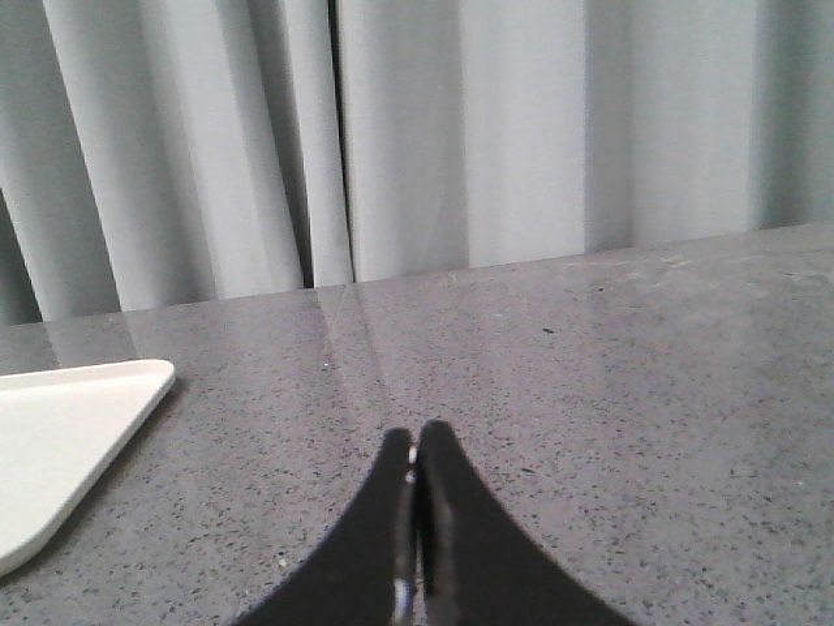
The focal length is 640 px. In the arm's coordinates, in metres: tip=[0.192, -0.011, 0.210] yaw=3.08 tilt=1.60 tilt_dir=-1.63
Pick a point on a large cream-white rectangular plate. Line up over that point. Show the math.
Large cream-white rectangular plate: pixel (68, 420)
Going straight down, the gripper lands: below the image
Offset right in the image: about -0.252 m
Offset up in the image: about 0.269 m
Image right, in the arm's axes = (cos(yaw), sin(yaw)) = (cos(3.08), sin(3.08)) = (-0.998, 0.062)
Image up, in the arm's axes = (-sin(yaw), cos(yaw)) = (-0.062, -0.998)
Move = offset right * image right + offset up * image up = -0.252 * (-0.998, 0.062) + 0.269 * (-0.062, -0.998) = (0.235, -0.284) m
Goal = tip + move = (0.192, -0.011) + (0.235, -0.284) = (0.427, -0.295) m
Distance to move = sqrt(0.235^2 + (-0.284)^2) = 0.369 m
Lined up already (within 0.02 m)? 0.369 >= 0.02, so no
